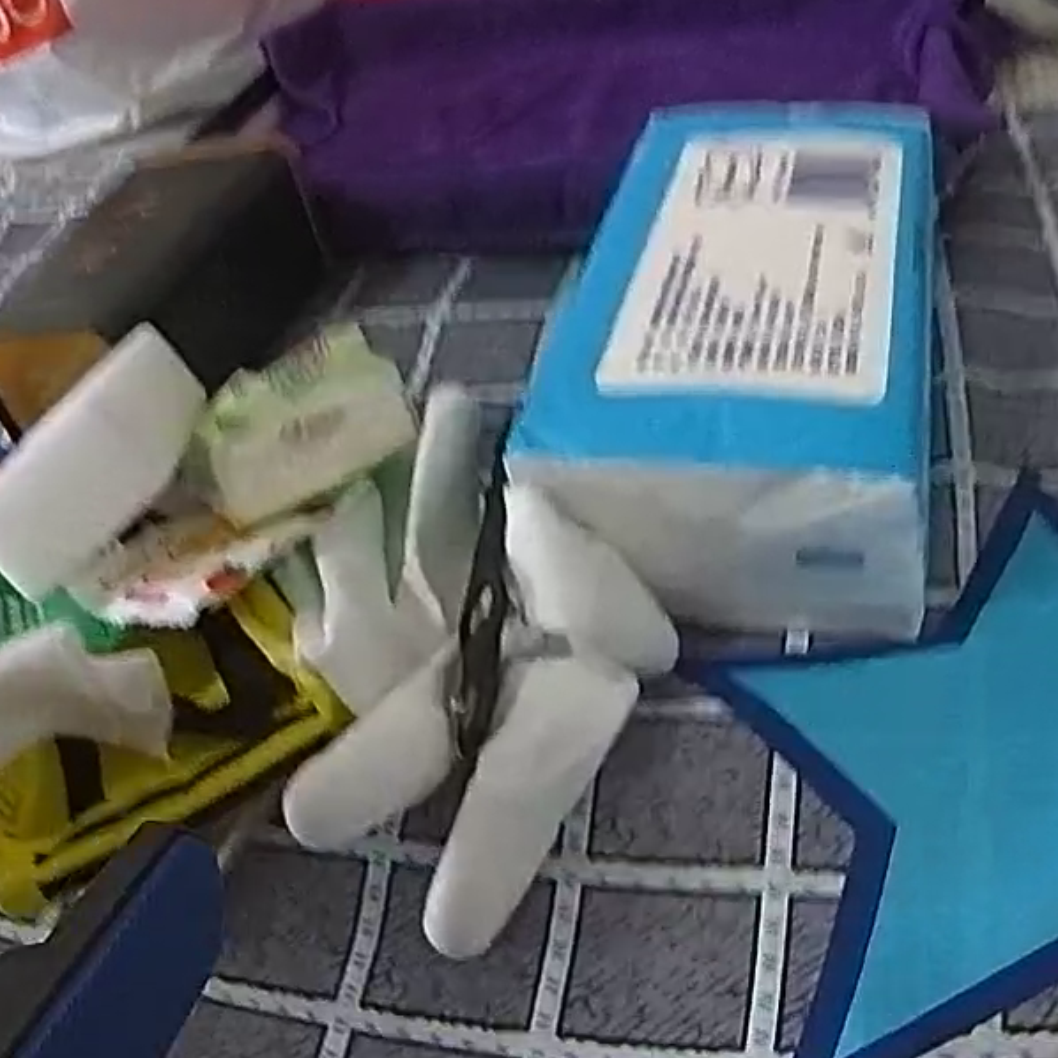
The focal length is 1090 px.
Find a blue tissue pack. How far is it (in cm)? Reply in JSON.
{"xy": [729, 391], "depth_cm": 23.4}
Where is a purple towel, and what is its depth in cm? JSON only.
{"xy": [473, 119], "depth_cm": 47.3}
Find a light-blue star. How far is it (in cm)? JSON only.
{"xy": [1014, 766], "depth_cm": 22.1}
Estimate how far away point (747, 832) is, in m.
0.22
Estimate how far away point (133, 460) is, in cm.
22.9
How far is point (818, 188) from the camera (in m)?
0.29
